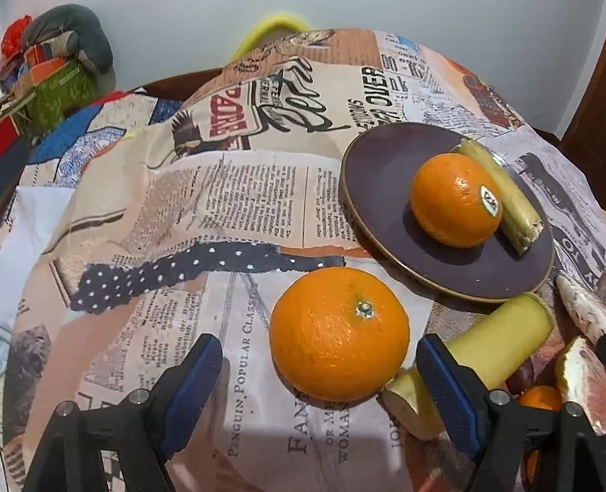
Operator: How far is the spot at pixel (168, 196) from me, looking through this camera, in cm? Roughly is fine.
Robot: 22 cm
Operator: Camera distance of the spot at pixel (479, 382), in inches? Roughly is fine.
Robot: 3 in
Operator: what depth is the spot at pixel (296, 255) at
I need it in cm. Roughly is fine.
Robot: 17 cm
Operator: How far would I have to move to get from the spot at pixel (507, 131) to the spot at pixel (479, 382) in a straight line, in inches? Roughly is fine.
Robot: 17 in
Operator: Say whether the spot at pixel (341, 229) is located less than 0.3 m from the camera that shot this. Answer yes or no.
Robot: yes
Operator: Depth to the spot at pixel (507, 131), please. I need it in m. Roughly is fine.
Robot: 0.34 m
